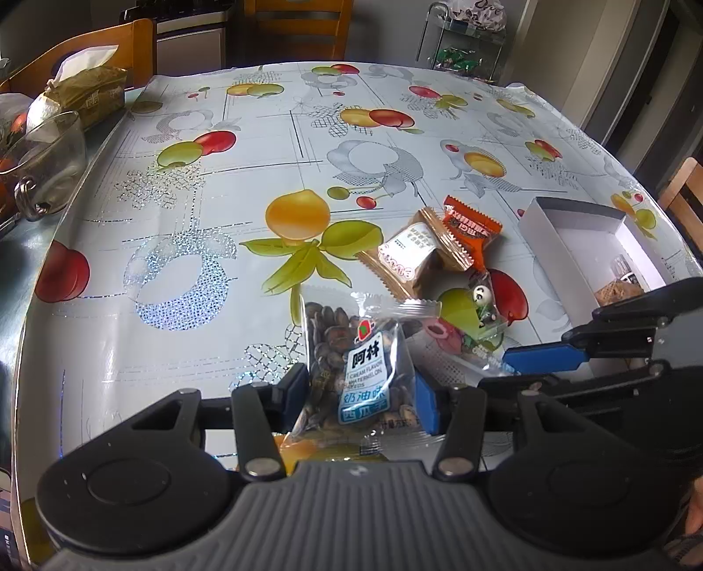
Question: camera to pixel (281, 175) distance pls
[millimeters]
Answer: 289 millimeters

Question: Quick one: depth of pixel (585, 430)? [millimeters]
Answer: 61 millimeters

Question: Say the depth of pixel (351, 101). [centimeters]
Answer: 41.4 centimeters

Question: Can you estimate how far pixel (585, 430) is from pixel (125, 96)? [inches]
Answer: 25.6 inches

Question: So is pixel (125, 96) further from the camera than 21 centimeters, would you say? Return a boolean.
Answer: true

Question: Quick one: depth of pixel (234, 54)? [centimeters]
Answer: 97.0 centimeters

